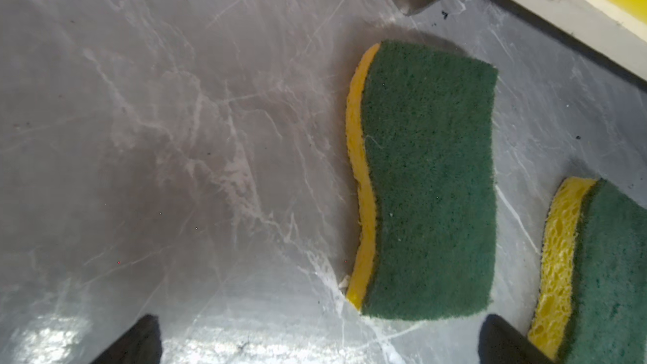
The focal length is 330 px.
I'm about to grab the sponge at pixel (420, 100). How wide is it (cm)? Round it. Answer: Roughly 7 cm.
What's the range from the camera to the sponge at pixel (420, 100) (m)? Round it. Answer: The depth is 0.15 m.
